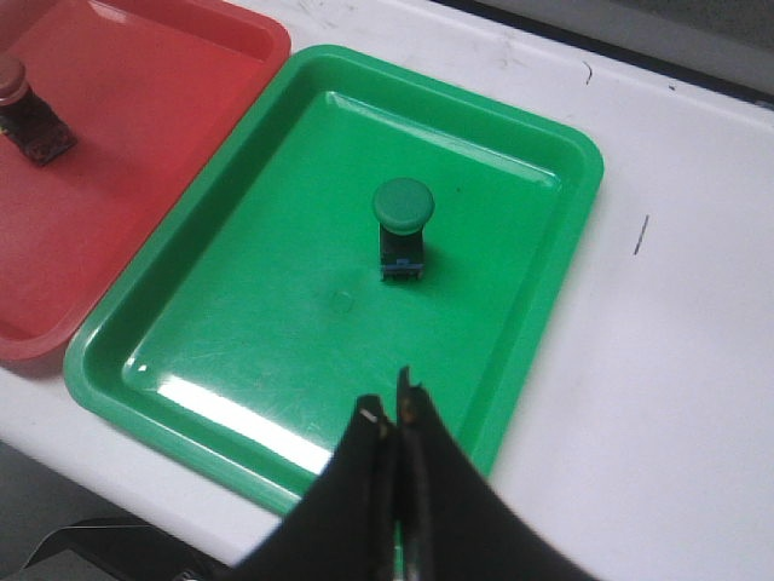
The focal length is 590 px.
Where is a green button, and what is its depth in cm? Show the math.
Pixel: (404, 205)
Edge pixels: (382, 225), (423, 184)
Apparent size = sqrt((423 - 382)^2 + (225 - 184)^2) = 58 px
Physical size: about 3.7 cm
Distance from the camera = focal length * physical size / apparent size = 590 * 3.7 / 58 = 37.6 cm
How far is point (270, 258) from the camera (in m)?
0.427
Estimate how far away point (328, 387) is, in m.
0.385
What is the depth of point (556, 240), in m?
0.408
